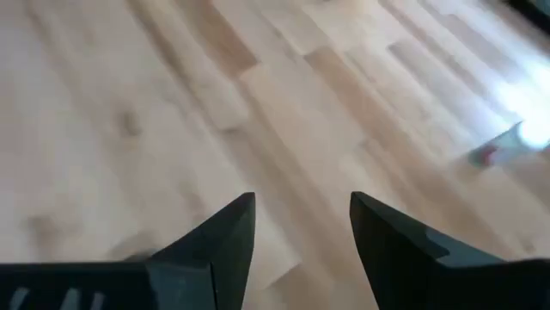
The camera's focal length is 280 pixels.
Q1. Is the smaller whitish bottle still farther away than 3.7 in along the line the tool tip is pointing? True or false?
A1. true

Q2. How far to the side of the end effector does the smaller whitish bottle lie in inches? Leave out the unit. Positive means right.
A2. 8.6

